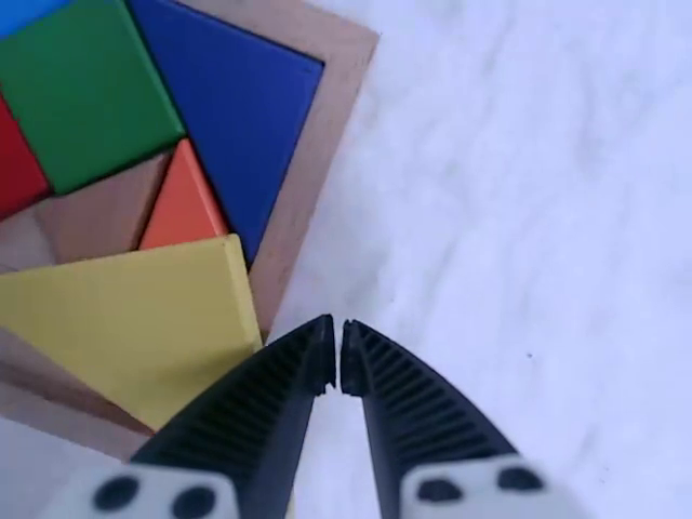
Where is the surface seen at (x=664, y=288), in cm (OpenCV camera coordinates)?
(8.0, 0.7, 12.7)

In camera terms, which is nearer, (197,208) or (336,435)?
(197,208)

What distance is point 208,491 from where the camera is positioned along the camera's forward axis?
0.247 ft

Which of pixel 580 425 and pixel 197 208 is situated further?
pixel 580 425

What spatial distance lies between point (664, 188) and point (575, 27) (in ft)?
0.148

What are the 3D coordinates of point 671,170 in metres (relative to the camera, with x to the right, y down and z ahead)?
(0.078, -0.022, 0.121)

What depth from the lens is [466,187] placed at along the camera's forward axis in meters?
0.122

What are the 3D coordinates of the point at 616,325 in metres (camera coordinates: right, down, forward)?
(0.068, 0.017, 0.129)

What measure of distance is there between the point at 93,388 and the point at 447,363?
0.298 ft

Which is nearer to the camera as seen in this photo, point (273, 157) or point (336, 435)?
point (273, 157)

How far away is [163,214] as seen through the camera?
0.377 ft

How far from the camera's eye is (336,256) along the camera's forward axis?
0.409 feet

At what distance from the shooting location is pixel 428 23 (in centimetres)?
11.4

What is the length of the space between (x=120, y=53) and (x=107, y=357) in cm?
7.1

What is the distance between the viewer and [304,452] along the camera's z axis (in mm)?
135

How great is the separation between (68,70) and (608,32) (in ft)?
0.405

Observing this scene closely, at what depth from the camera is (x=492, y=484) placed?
0.248ft

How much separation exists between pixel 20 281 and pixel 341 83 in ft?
0.294

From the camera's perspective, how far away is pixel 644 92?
11.8cm

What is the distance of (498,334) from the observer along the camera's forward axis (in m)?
0.129
